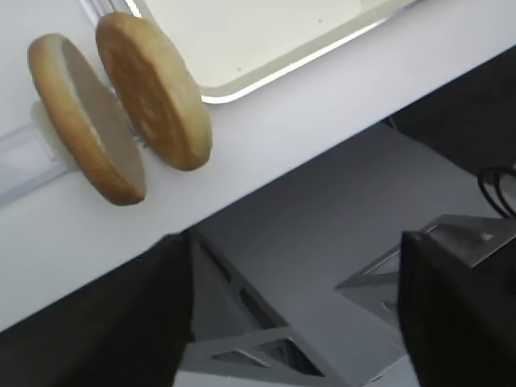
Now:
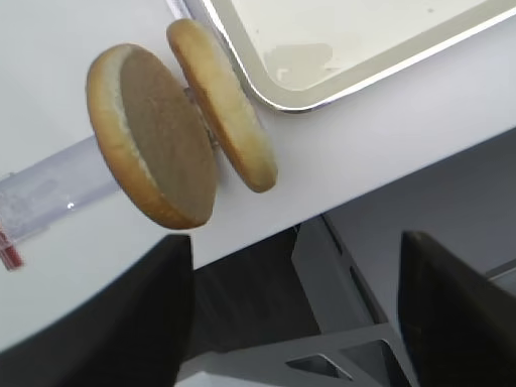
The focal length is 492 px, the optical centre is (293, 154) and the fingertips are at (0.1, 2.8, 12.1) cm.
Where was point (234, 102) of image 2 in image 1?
[181, 73]
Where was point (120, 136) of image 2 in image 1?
[71, 103]
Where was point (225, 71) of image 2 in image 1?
[171, 47]
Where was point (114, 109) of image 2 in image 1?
[64, 79]
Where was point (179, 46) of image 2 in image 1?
[121, 30]
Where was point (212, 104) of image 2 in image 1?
[157, 75]
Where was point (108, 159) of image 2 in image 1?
[59, 125]
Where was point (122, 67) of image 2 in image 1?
[62, 48]
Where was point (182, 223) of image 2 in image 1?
[126, 194]
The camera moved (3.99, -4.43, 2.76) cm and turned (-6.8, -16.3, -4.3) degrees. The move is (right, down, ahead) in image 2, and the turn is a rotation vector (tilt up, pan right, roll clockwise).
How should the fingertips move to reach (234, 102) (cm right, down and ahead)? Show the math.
Match in image 1: (181, 73)
Lens distortion: small
Without the rotation = (181, 73) rotated by (6.8, 16.3, 4.3) degrees = (330, 11)
Disparity in x = 330 - 234 = 96 px
Pixels from centre = 330 - 293 = 37 px
Depth = (focal length · move right - pixels from centre · move ahead) / disparity = (492 · 3.99 - 37 · 2.76) / 96 = (1963.08 - 102.12) / 96 = 1860.96 / 96 = 19.4 cm
Right of the camera = (x - centre x) · depth / focal length = (234 - 293) · 19.4 / 492 = -2.3 cm
Down from the camera = (y - centre y) · depth / focal length = (102 - 154) · 19.4 / 492 = -2.1 cm
Offset = (right, down, depth) - fingertips = (-2.3, -2.1, 19.4) - (0.1, 2.8, 12.1) = (-2.4, -4.9, 7.3) cm
Is that point where the fingertips would close? no
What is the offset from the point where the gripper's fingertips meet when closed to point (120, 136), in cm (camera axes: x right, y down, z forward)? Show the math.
Match in image 1: (71, 103)
Lens distortion: small
Without the rotation = (71, 103) rotated by (6.8, 16.3, 4.3) degrees = (227, 39)
Disparity in x = 227 - 120 = 107 px
Pixels from centre = 227 - 293 = -66 px
Depth = (focal length · move right - pixels from centre · move ahead) / disparity = (492 · 3.99 - (-66) · 2.76) / 107 = (1963.08 - (-182.16)) / 107 = 2145.24 / 107 = 20.0 cm
Right of the camera = (x - centre x) · depth / focal length = (120 - 293) · 20.0 / 492 = -7.0 cm
Down from the camera = (y - centre y) · depth / focal length = (136 - 154) · 20.0 / 492 = -0.7 cm
Offset = (right, down, depth) - fingertips = (-7.0, -0.7, 20.0) - (0.1, 2.8, 12.1) = (-7.1, -3.5, 7.9) cm
Is that point where the fingertips would close? no
